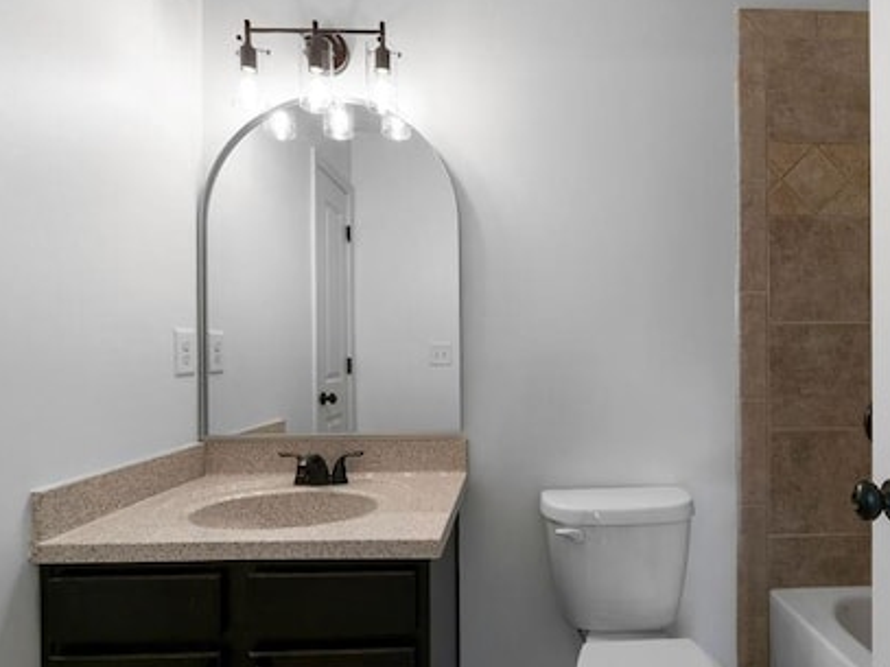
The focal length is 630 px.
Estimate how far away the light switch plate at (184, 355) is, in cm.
171.0
